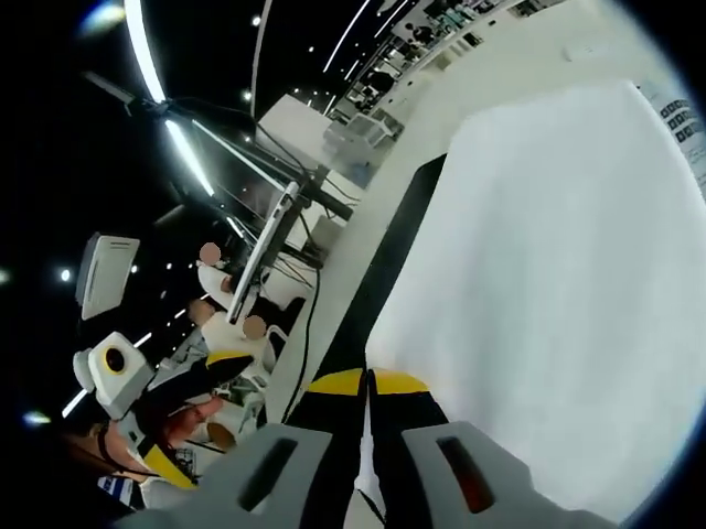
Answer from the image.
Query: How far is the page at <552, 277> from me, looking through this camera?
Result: 80 mm
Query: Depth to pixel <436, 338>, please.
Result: 127 mm
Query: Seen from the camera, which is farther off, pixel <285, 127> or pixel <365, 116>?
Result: pixel <285, 127>
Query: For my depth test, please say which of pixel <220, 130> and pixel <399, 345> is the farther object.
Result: pixel <220, 130>
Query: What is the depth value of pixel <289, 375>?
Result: 306 mm
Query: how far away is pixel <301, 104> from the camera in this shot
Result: 3699 mm
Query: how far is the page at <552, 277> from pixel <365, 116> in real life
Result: 3139 mm
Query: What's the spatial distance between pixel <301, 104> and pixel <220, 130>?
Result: 4676 mm
